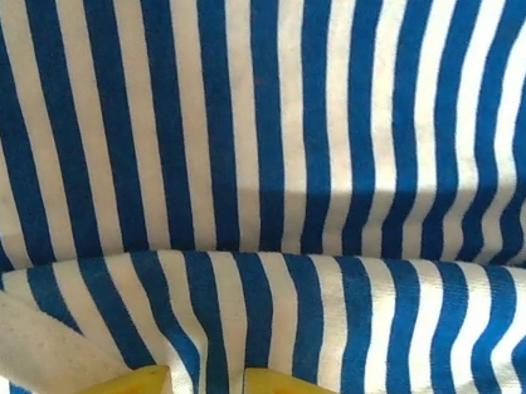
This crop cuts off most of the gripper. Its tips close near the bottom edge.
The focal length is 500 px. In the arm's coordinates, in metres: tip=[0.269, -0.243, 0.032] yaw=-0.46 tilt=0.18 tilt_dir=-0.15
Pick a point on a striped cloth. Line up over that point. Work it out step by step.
Striped cloth: pixel (47, 88)
Spot straight below the gripper: (205, 383)
Offset right in the picture ~ -0.025 m
Offset up in the picture ~ 0.053 m
Picture right, in the arm's axes = (cos(yaw), sin(yaw)) = (cos(-0.46), sin(-0.46)) = (0.896, -0.444)
Picture up, in the arm's axes = (-sin(yaw), cos(yaw)) = (0.444, 0.896)
Move = offset right * picture right + offset up * picture up = -0.025 * (0.896, -0.444) + 0.053 * (0.444, 0.896) = (0.001, 0.059) m
Target = tip + move = (0.269, -0.243) + (0.001, 0.059) = (0.270, -0.184) m
Distance to move = sqrt(0.001**2 + 0.059**2) = 0.059 m
Already lined up (within 0.02 m)? 0.059 >= 0.02, so no
